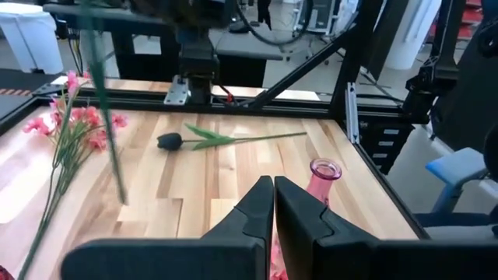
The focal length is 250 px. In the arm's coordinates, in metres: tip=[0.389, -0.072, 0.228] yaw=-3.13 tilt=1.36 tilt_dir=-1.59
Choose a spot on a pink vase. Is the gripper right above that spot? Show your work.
Pink vase: at (324, 178)
Spot straight below the gripper: below the image
Offset right in the image ≈ 0.076 m
Offset up in the image ≈ 0.118 m
Image right, in the arm's axes = (cos(yaw), sin(yaw)) = (cos(-3.13), sin(-3.13)) = (-1.000, -0.012)
Image up, in the arm's axes = (-sin(yaw), cos(yaw)) = (0.012, -1.000)
Move = offset right * image right + offset up * image up = 0.076 * (-1.000, -0.012) + 0.118 * (0.012, -1.000) = (-0.075, -0.119) m
Goal = tip + move = (0.389, -0.072) + (-0.075, -0.119) = (0.314, -0.191) m
Length of the move = sqrt((-0.075)^2 + (-0.119)^2) = 0.141 m
Lined up (within 0.02 m)? 0.141 >= 0.02, so no
